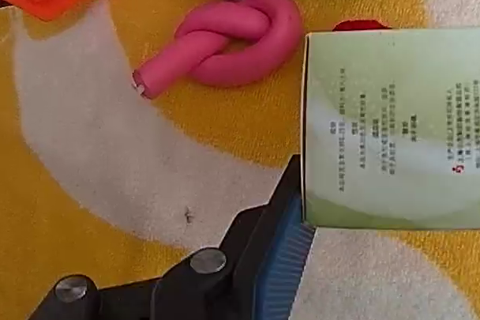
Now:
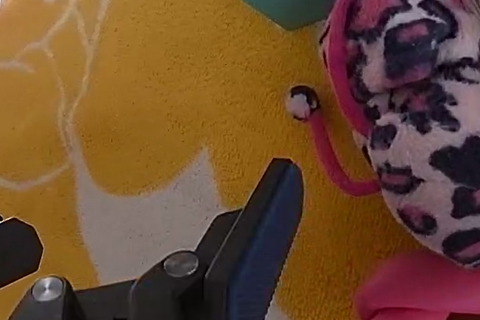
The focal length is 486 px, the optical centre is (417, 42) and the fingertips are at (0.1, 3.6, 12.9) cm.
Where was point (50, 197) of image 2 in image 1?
out of view
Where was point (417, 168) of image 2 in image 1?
out of view
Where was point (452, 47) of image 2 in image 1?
out of view
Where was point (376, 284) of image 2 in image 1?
[184, 21]
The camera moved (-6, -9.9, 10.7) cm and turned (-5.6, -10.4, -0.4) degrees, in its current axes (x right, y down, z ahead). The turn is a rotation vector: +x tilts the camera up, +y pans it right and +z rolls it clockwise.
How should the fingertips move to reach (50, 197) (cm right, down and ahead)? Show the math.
In image 1: out of view, so can't triangulate
Depth ≈ 19.4 cm
Right of the camera ≈ -19.5 cm
Down from the camera ≈ 8.3 cm
Offset = (right, down, depth) - fingertips = (-19.5, 8.3, 19.4) - (0.1, 3.6, 12.9) = (-19.6, 4.7, 6.5) cm
Would the fingertips close on that exact spot? no
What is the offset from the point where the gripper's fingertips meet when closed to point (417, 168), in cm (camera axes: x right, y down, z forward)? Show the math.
In image 1: out of view, so can't triangulate
Depth ≈ 10.4 cm
Right of the camera = (x - centre x) · depth / focal length = (417 - 417) · 10.4 / 486 = 0.0 cm
Down from the camera = (y - centre y) · depth / focal length = (168 - 42) · 10.4 / 486 = 2.7 cm
Offset = (right, down, depth) - fingertips = (0.0, 2.7, 10.4) - (0.1, 3.6, 12.9) = (-0.1, -0.9, -2.5) cm
Would the fingertips close on that exact spot? maybe
